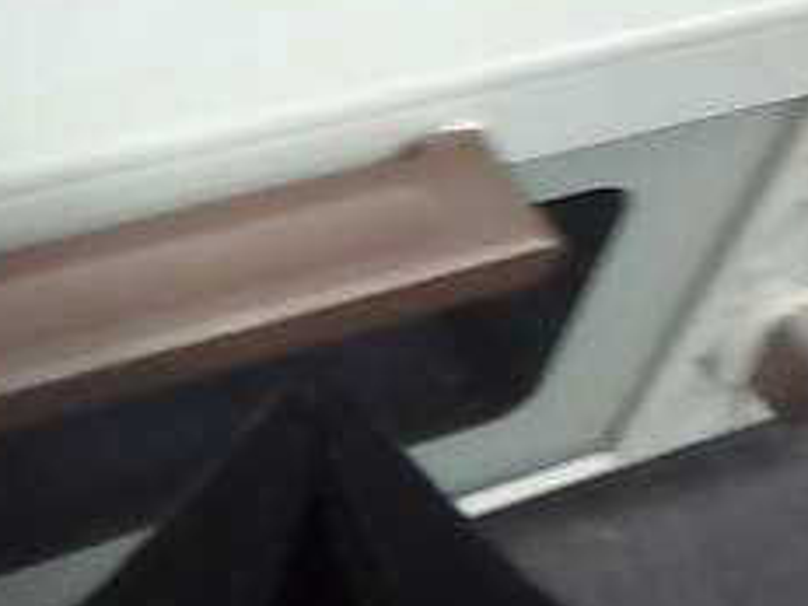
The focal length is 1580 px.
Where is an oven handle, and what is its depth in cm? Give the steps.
Position in the image: (96, 317)
Endpoints: (83, 235), (122, 398)
Size in pixels = √((122 − 83)² + (398 − 235)²) = 168 px
Real size ≈ 2.5 cm
Depth = focal length × real size / size in pixels = 1580 × 2.5 / 168 = 23.5 cm
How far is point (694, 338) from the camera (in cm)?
37.8
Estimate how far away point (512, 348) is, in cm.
35.0
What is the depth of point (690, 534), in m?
0.443
